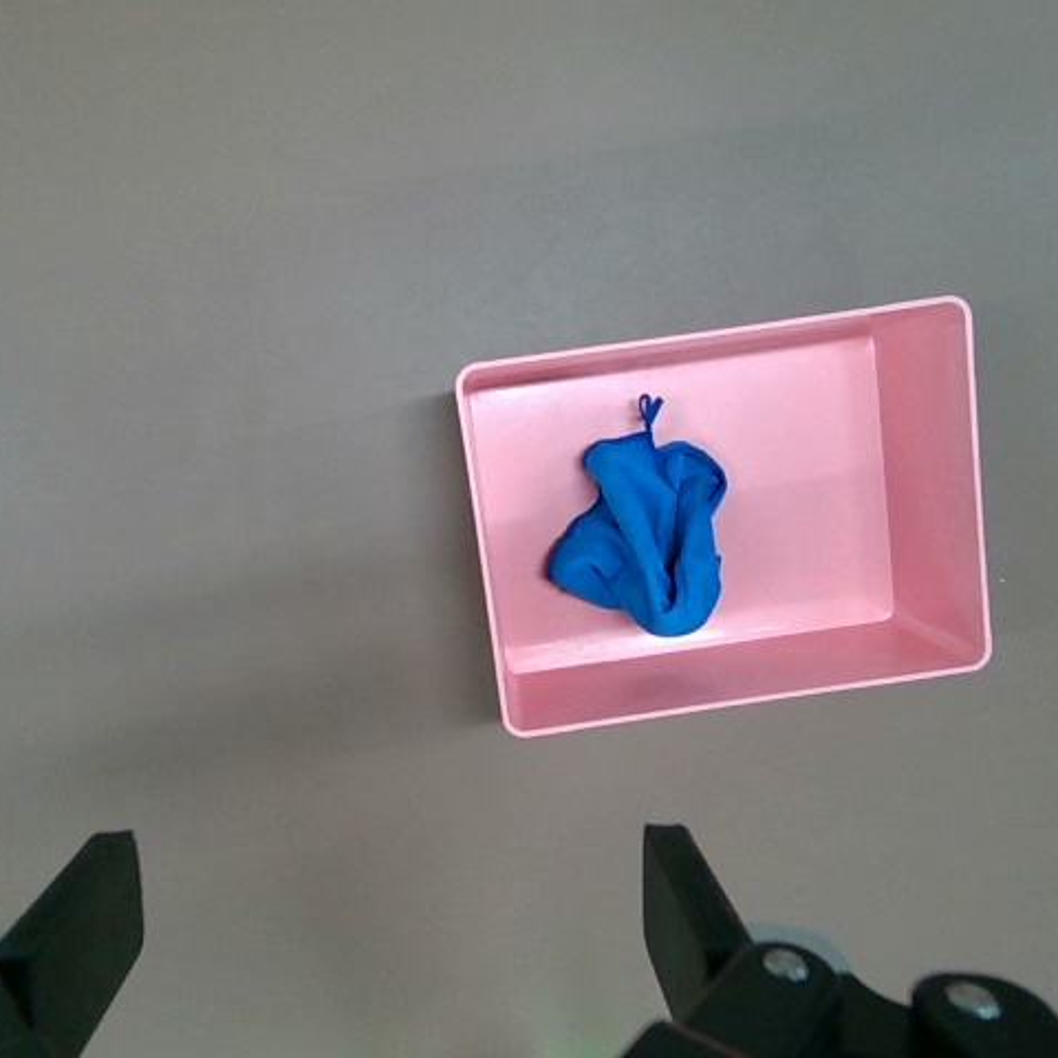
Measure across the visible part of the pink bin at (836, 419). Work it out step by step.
Real size ≈ 33.1 cm
Edges: (481, 553), (979, 483)
Size in the image = sqrt((979 - 481)^2 + (553 - 483)^2) = 503 px
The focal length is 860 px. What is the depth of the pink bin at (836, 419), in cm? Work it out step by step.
Distance from the camera = focal length * real size / size in the image = 860 * 33.1 / 503 = 56.6 cm
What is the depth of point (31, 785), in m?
0.66
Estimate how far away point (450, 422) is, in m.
0.62
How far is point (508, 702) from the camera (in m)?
0.57
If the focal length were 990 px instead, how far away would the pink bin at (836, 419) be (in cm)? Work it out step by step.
Distance from the camera = focal length * real size / size in the image = 990 * 33.1 / 503 = 65.1 cm
